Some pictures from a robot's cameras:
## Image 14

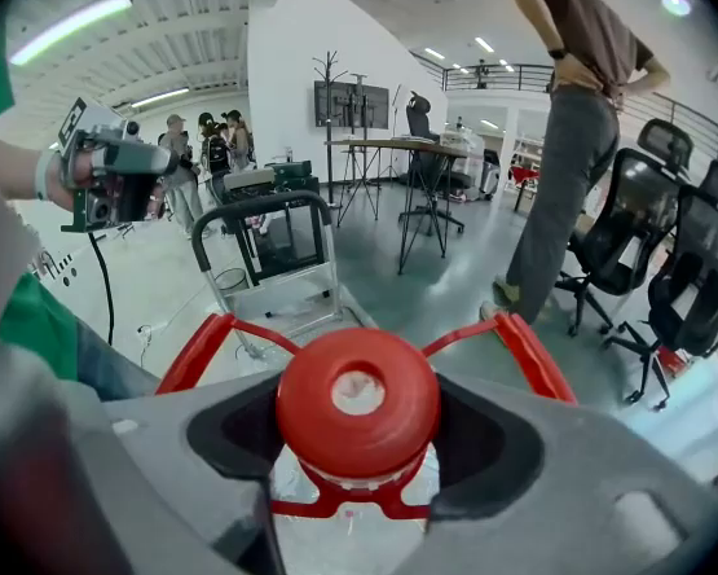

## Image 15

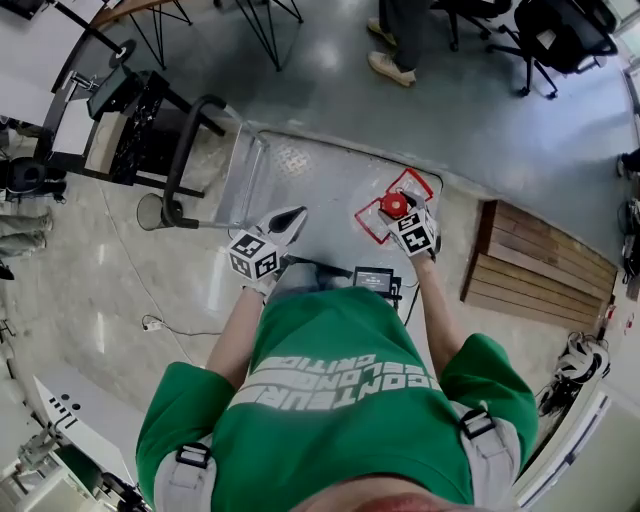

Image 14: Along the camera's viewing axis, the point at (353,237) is 5.3 feet out.
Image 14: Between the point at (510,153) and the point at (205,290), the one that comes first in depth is the point at (205,290).
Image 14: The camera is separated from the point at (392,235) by 5.4 feet.
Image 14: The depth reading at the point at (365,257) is 4.5 feet.
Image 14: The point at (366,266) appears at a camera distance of 4.2 feet.
